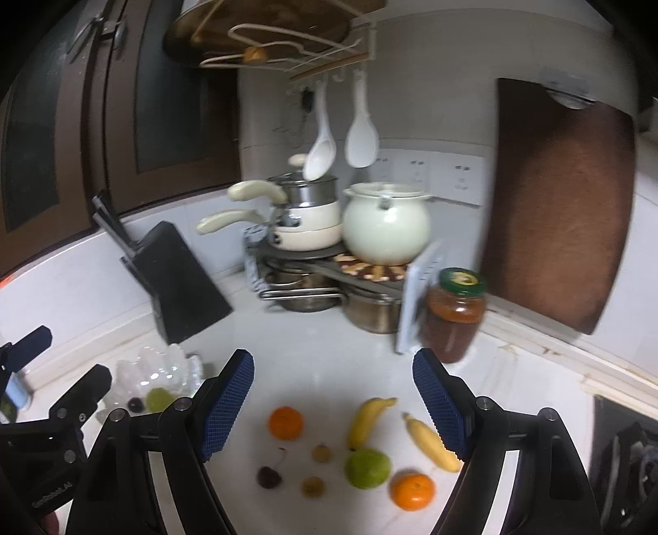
How far off is point x=137, y=346 from point x=165, y=326, in millimeters?
121

ok so the bowl at pixel x=165, y=371 and the dark cherry at pixel x=269, y=478, which one is further away from the camera in this shot
bowl

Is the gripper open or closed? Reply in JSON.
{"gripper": "open"}

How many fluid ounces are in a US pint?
16 US fluid ounces

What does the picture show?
A gripper faces a white kitchen counter with scattered fruit, stacked pots, a knife block, a jar and a wooden cutting board against the wall.

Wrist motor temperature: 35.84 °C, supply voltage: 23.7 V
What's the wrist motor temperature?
35.84 °C

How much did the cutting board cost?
I can't tell its price from a photo.

depth from camera for the green fruit at pixel x=367, y=468
Measure in millimeters.
210

